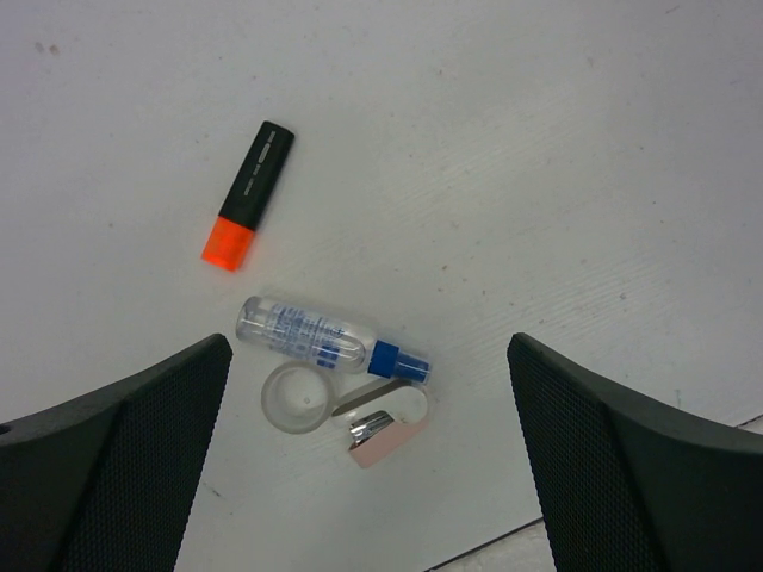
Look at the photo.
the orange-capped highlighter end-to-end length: 4.0 inches.
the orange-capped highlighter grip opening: 1.0 inches.
